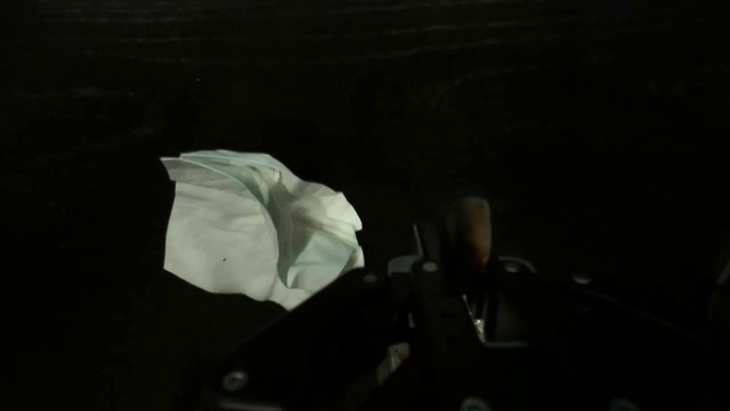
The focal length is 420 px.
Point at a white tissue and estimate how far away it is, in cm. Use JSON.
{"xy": [290, 238], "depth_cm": 29.0}
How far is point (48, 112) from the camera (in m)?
0.26
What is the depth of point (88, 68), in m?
0.25
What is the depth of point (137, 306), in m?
0.34
